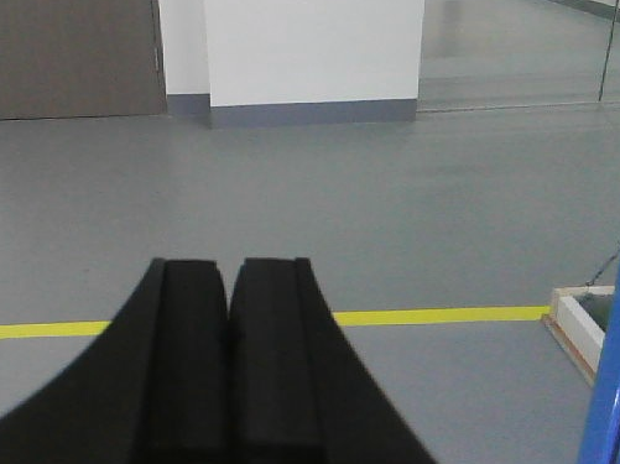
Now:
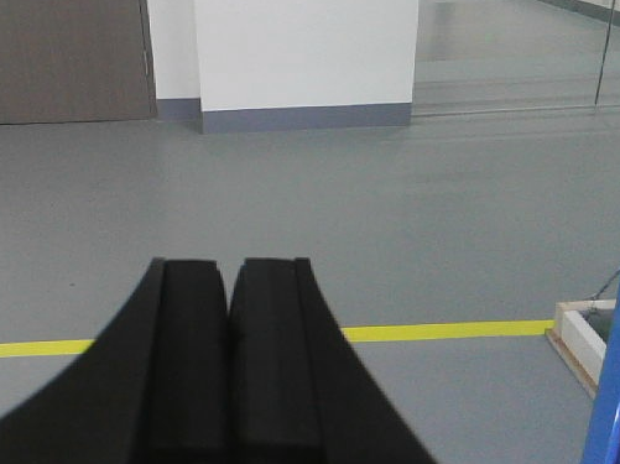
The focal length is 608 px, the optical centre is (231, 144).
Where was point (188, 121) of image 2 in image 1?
[198, 116]
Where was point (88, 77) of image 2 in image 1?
[100, 73]
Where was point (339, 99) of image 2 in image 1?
[346, 95]
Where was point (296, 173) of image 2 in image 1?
[303, 167]
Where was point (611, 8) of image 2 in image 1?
[616, 6]
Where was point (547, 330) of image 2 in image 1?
[544, 315]
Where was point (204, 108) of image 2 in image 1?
[213, 103]
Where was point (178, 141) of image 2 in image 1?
[188, 136]
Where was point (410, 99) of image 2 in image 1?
[415, 95]
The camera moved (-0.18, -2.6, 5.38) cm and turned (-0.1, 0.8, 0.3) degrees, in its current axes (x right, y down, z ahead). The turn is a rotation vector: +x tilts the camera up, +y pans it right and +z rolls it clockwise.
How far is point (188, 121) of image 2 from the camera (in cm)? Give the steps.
Match in image 1: (198, 116)
Lens distortion: small
Corrected for the turn = (198, 116) rotated by (0.1, -0.8, -0.3) degrees = (189, 115)
Shift in y = 115 - 121 = -6 px, too small to triangulate
Depth: about 289.5 cm
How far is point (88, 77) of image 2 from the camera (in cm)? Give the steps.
Match in image 1: (100, 73)
Lens distortion: small
Corrected for the turn = (100, 73) rotated by (0.1, -0.8, -0.3) degrees = (91, 72)
Shift in y = 72 - 77 = -5 px, too small to triangulate
Depth: about 288.8 cm
